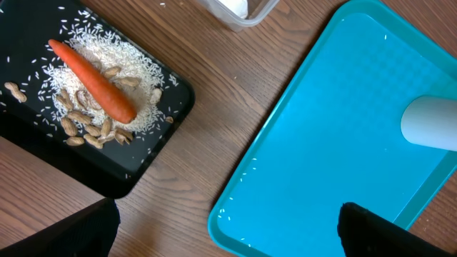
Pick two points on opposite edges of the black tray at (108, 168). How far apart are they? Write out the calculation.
True size ≈ 18.8 cm
Opposite edges: (25, 149), (114, 29)
Size in pixels = sqrt((114 - 25)^2 + (149 - 29)^2) = 149 px
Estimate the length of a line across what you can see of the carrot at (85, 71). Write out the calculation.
True size ≈ 12.7 cm
Opposite edges: (61, 43), (130, 121)
Size in pixels = sqrt((130 - 61)^2 + (121 - 43)^2) = 104 px
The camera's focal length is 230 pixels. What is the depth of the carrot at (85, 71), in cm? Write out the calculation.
Distance = focal length * true size / size in pixels = 230 * 12.7 / 104 = 28.1 cm
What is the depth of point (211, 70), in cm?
31.5
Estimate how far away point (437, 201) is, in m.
0.389
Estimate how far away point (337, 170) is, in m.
0.359
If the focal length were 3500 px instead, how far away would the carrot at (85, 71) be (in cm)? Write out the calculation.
Distance = focal length * true size / size in pixels = 3500 * 12.7 / 104 = 427.4 cm
